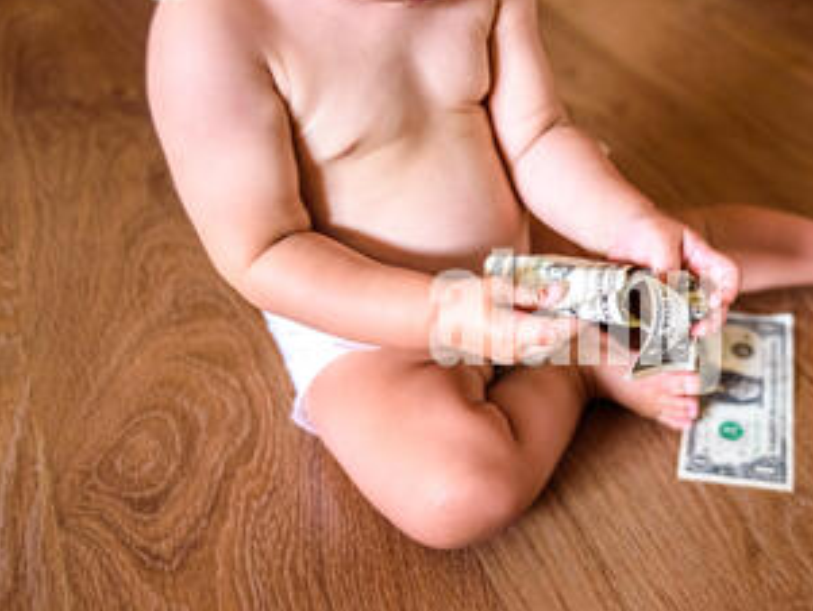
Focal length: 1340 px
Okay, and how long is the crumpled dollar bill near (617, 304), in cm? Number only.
14.0
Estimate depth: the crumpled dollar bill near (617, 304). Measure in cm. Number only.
78.7
